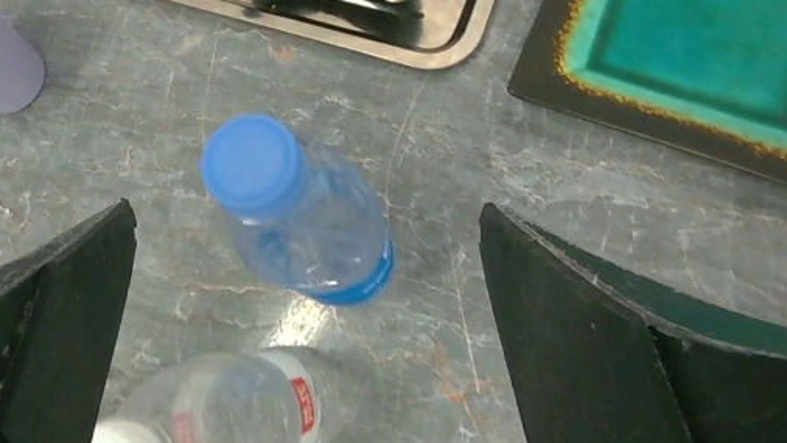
> Which side of the frame, left or right, is free of the blue cap at (252, 165)?
Right.
> Suppose a robot drags the blue cap at (252, 165) a little to the left. Relative to the image, is that toward the centre or away from the centre?
Away from the centre.
